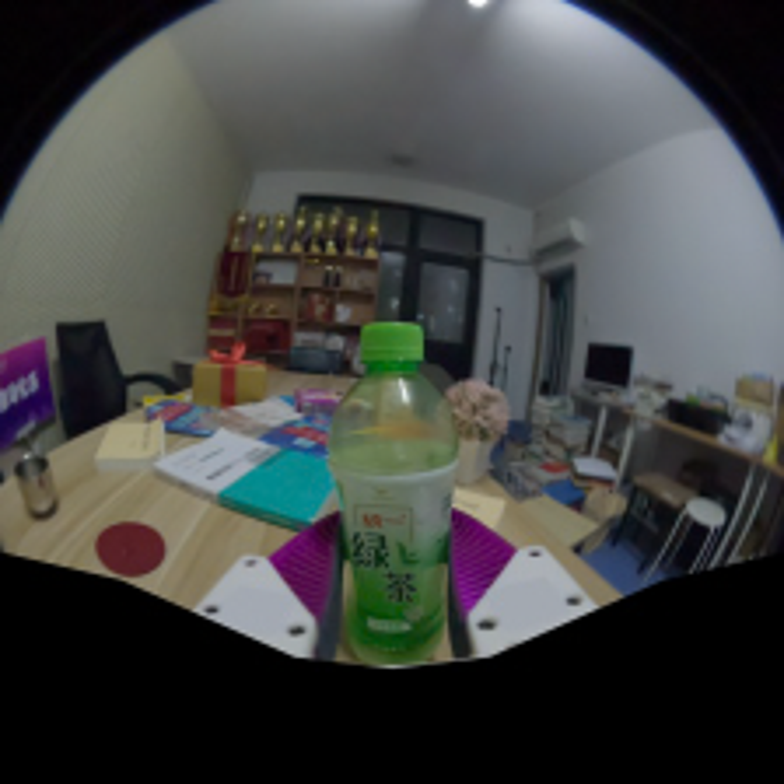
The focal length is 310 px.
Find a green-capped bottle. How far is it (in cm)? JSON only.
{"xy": [393, 498], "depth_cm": 9.9}
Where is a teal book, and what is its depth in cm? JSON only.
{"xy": [281, 484], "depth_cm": 34.9}
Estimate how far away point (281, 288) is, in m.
2.977
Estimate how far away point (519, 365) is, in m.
3.719
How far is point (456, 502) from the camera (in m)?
0.375
